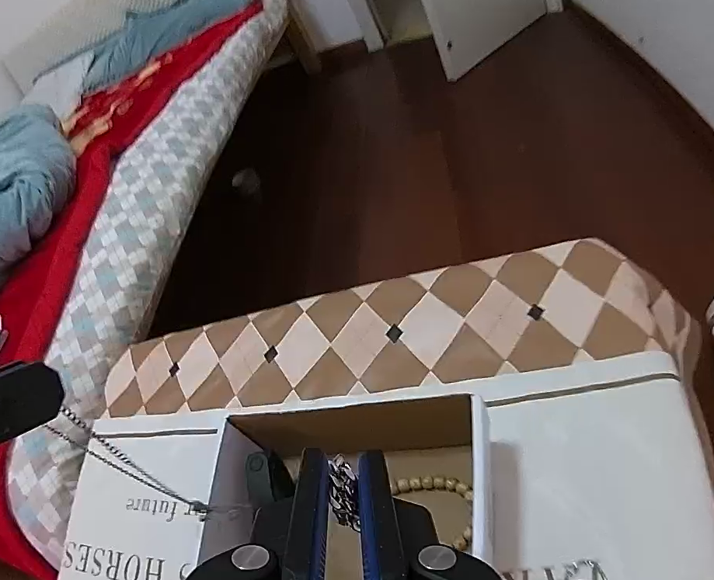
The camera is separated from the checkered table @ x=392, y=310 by 0.43 metres.
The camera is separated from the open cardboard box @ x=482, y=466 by 0.24 metres.
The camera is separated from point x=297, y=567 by 0.07 metres.
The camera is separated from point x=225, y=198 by 1.59 metres.
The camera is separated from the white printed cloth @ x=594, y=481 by 0.27 metres.
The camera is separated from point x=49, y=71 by 1.92 metres.
